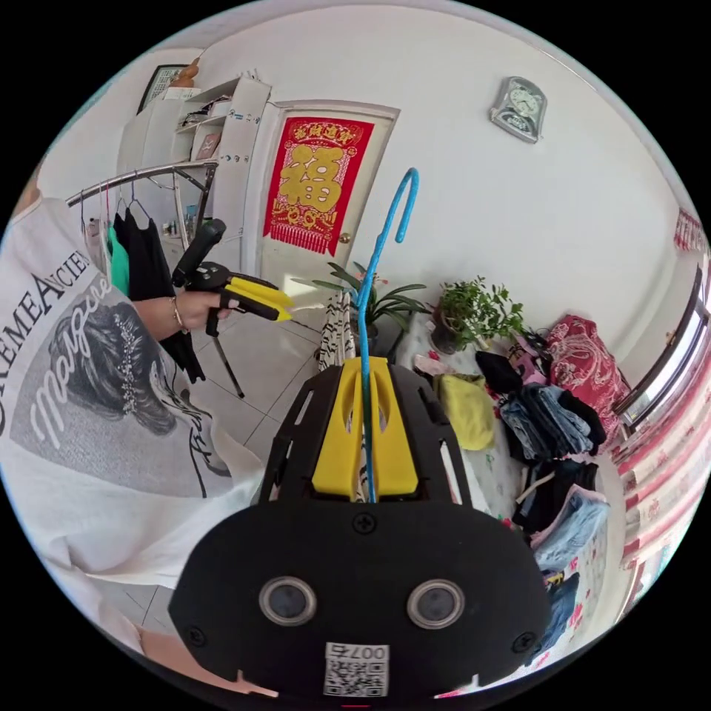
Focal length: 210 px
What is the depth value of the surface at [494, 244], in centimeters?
78.3 cm
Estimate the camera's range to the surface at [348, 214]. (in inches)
37.4 in
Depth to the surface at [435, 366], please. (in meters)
0.702 m
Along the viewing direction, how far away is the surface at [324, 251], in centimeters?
113.5 cm
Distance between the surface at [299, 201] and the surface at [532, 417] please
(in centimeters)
155.9 cm
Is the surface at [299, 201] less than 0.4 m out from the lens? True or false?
false
